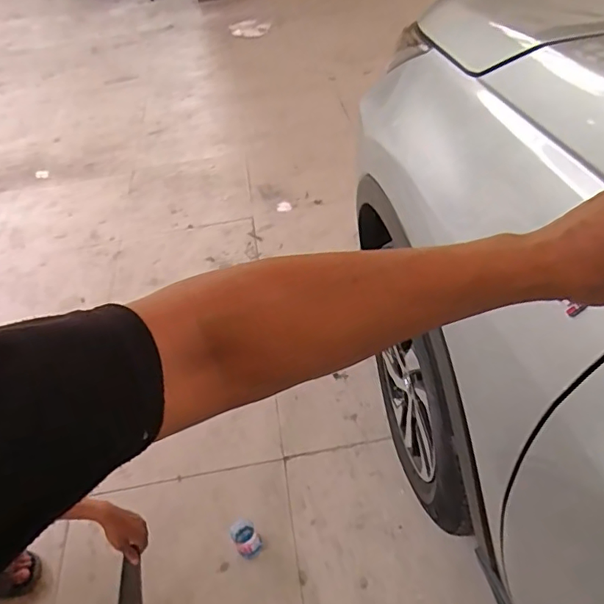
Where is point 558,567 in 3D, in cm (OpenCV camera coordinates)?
(55.4, 57.4, 112.6)

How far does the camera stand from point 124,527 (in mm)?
1057

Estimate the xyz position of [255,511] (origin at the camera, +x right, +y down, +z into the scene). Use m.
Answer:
(-0.119, 0.536, 1.332)

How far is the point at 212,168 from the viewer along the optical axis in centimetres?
252.5

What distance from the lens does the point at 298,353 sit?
1.003 feet

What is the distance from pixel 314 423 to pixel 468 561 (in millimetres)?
509

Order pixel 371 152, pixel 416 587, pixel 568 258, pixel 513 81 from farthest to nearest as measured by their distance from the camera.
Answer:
1. pixel 416 587
2. pixel 371 152
3. pixel 513 81
4. pixel 568 258

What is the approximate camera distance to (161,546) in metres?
1.279

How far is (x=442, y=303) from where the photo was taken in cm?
33.2

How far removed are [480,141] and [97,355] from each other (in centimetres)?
104.6

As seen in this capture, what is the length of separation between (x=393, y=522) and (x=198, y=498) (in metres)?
0.507

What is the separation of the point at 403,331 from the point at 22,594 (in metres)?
1.321

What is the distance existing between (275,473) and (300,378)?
1148 millimetres

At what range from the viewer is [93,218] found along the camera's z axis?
219.0 cm

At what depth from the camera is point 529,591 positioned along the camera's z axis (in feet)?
3.794

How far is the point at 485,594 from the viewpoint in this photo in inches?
44.96

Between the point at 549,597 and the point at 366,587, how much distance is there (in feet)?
1.310

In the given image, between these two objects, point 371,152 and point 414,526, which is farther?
point 414,526

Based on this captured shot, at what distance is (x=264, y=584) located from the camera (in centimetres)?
122.0

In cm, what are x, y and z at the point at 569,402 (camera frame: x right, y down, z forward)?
(24.2, 9.1, 47.1)

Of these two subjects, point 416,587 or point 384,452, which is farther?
point 384,452

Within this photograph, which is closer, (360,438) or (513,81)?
(513,81)

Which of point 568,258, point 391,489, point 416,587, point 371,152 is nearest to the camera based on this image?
point 568,258
